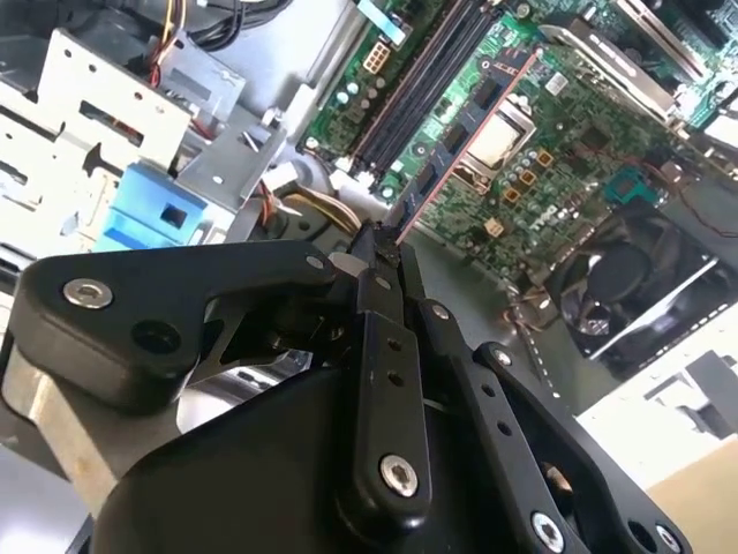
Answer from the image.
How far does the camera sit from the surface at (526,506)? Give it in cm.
6.6 centimeters
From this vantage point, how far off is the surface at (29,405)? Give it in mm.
69 millimeters
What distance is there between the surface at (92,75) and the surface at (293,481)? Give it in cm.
20.7 centimeters
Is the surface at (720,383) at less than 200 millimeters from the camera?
No
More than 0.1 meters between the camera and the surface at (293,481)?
No
